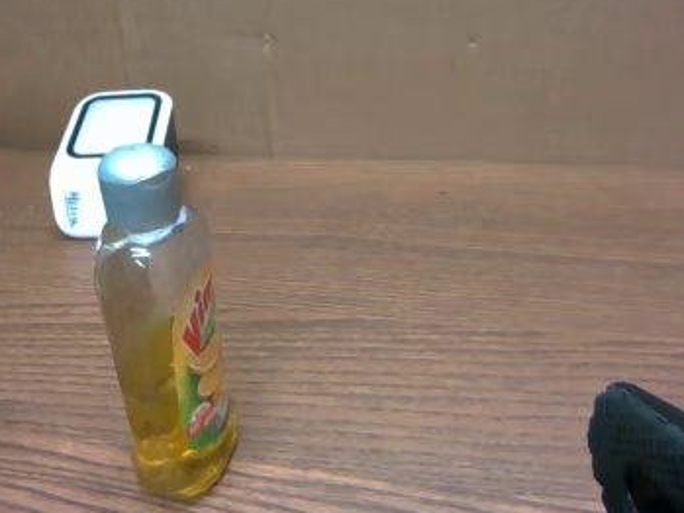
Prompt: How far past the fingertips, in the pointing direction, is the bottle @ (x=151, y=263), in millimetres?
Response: Projected onto the approach axis, the distance from the fingertips to the bottle comes to 141mm.

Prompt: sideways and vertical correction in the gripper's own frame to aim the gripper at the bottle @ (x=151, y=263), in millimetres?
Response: Aligning the claw with the bottle @ (x=151, y=263) in the gripper frame takes 54mm left and 62mm down.

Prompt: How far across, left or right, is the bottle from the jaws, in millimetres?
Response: In the left-right direction, the bottle is displaced from the claw by 54mm left.

